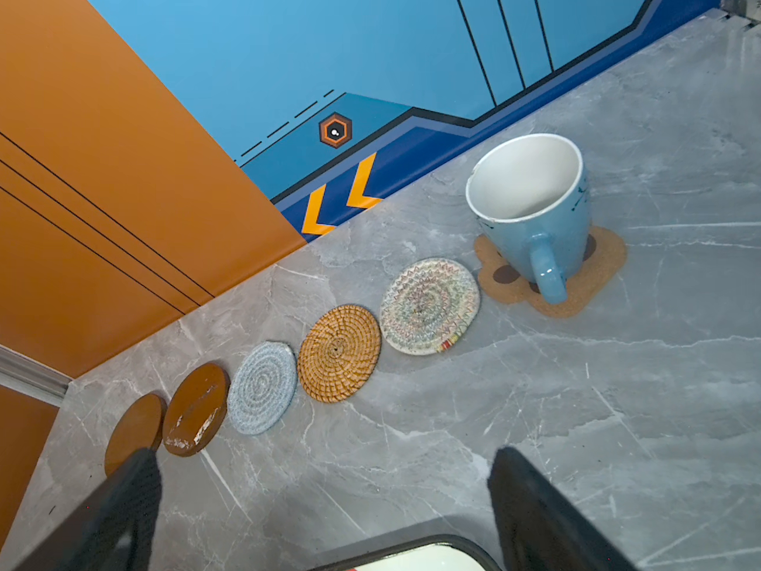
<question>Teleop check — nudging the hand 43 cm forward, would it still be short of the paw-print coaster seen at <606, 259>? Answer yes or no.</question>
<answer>No.</answer>
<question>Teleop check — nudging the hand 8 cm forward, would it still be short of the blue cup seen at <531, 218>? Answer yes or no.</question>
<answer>Yes.</answer>
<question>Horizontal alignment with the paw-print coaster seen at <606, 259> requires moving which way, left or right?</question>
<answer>Right.</answer>
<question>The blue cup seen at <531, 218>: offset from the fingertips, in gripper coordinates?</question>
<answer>142 mm right, 21 mm down, 187 mm forward.</answer>
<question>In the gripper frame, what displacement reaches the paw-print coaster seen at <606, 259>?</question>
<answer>236 mm right, 74 mm down, 227 mm forward.</answer>
